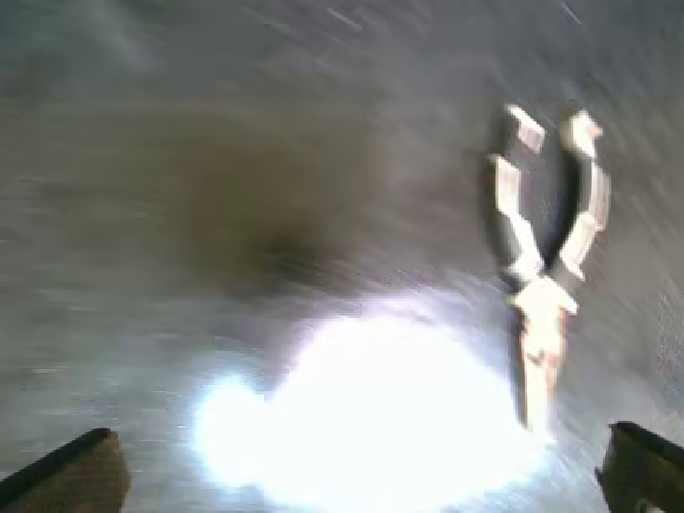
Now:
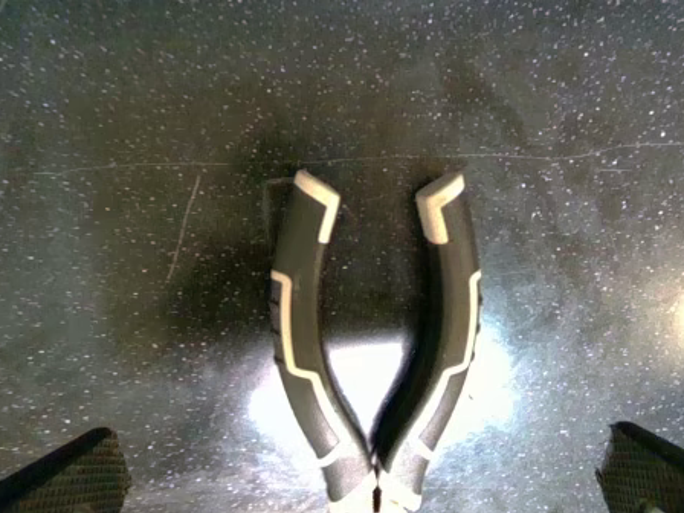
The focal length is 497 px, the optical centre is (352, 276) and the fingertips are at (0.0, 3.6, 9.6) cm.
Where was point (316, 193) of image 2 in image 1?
[516, 113]
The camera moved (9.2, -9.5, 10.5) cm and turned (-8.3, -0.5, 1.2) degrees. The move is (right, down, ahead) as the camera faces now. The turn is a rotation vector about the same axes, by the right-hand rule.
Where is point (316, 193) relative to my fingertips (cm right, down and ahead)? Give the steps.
In image 1: (516, 113)
Lens distortion: small
With the camera's turn undone = (516, 113) rotated by (8.3, 0.5, -1.2) degrees = (527, 24)
Shift in x = 527 - 316 = 211 px
Pixels from centre = 527 - 352 = 175 px
Depth = (focal length * move right - pixels from centre * move ahead) / shift = (497 * 9.2 - 175 * 10.5) / 211 = (4572.4 - 1837.5) / 211 = 2734.9 / 211 = 13.0 cm
Right of the camera = (x - centre x) * depth / focal length = (316 - 352) * 13.0 / 497 = -0.9 cm
Down from the camera = (y - centre y) * depth / focal length = (193 - 276) * 13.0 / 497 = -2.2 cm
Offset = (right, down, depth) - fingertips = (-0.9, -2.2, 13.0) - (0.0, 3.6, 9.6) = (-0.9, -5.8, 3.4) cm
If I closed now, would that point be between the fingertips? no
